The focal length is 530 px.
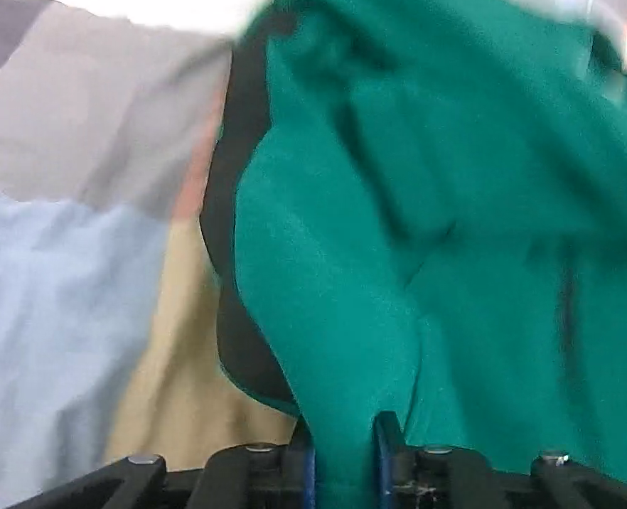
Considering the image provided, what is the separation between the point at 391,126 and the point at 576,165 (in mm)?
145

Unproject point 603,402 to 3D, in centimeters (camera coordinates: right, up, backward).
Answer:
(20.6, -10.2, -32.9)

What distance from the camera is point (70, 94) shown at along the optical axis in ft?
1.081

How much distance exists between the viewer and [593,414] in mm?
321

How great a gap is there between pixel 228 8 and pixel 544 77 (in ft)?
0.899

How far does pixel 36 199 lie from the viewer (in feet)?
0.921

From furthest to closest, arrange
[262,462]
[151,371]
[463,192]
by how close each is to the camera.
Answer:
[463,192] > [151,371] > [262,462]

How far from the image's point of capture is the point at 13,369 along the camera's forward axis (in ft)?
0.738

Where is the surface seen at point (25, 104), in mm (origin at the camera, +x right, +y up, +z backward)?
(-194, 103, -312)

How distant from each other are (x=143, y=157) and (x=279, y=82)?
0.327 feet

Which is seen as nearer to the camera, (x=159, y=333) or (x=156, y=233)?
(x=159, y=333)

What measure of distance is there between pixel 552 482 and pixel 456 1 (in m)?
0.416

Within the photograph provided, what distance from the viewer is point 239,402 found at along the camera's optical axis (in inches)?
10.21

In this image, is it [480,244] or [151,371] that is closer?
[151,371]

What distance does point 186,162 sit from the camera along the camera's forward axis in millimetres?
335

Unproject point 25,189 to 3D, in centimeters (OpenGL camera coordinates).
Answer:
(-17.0, 4.1, -28.1)

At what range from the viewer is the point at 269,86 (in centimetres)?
33.8

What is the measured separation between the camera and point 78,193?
0.293 meters

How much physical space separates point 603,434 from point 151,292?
12.09 inches

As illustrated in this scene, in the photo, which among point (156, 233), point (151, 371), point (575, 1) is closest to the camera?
point (151, 371)

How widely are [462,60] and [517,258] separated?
0.153m

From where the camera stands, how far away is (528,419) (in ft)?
0.989

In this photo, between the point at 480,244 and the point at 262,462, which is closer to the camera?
the point at 262,462
